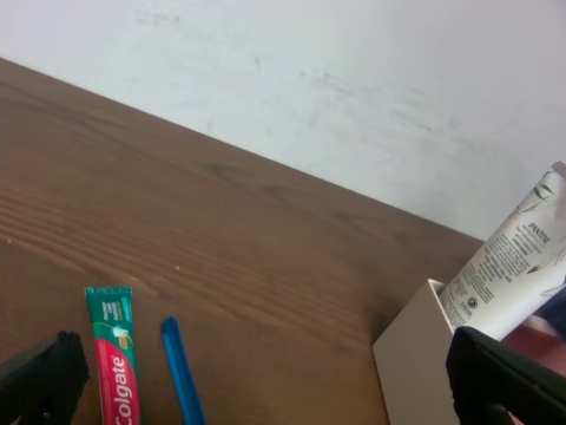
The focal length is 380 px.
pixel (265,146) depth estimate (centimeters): 62
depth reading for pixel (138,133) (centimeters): 52
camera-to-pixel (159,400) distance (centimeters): 24
